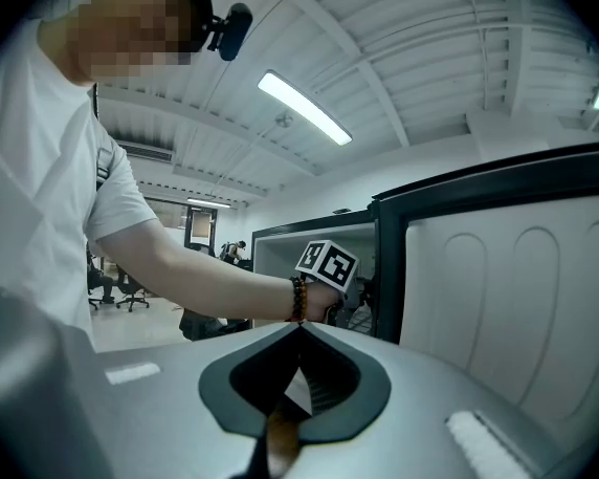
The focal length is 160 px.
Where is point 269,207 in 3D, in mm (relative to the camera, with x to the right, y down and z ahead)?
(-786, -859, 4087)

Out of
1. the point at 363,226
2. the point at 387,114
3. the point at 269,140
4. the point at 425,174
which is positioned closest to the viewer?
the point at 363,226

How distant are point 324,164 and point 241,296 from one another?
315.9cm

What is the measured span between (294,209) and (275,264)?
3017 millimetres

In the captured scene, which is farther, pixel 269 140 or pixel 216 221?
pixel 216 221

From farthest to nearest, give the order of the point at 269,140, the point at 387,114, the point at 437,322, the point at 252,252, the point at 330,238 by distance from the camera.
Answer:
the point at 269,140
the point at 387,114
the point at 252,252
the point at 330,238
the point at 437,322

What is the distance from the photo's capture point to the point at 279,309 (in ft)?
0.745

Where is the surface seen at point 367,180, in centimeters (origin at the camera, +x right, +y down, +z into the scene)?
(105.9, -92.9, 230.2)

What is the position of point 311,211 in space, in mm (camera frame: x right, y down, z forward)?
(235, -556, 3062)

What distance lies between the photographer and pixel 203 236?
410.7 cm

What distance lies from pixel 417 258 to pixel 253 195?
435.0 cm

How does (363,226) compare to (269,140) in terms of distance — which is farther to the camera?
(269,140)

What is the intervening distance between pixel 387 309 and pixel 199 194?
517.1 centimetres

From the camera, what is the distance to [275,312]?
22.7 cm

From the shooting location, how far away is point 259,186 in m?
3.983

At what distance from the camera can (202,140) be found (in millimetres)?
2140

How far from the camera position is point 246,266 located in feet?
10.482

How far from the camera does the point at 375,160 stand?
2.223m

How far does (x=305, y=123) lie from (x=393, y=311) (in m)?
2.425

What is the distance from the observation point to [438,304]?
98 millimetres

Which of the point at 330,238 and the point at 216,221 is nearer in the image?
the point at 330,238

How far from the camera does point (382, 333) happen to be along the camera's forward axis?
136 mm

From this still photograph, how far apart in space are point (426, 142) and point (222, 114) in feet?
9.170
